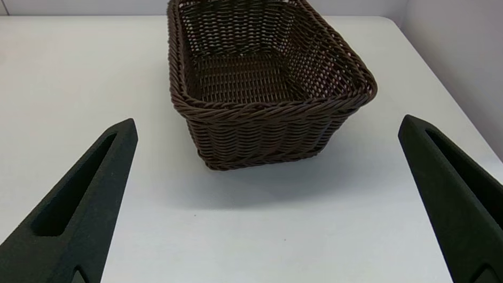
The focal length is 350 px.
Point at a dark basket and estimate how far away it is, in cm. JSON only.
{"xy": [271, 79], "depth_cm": 48.8}
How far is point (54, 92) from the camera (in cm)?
48.9
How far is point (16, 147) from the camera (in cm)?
39.7
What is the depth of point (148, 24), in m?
0.666
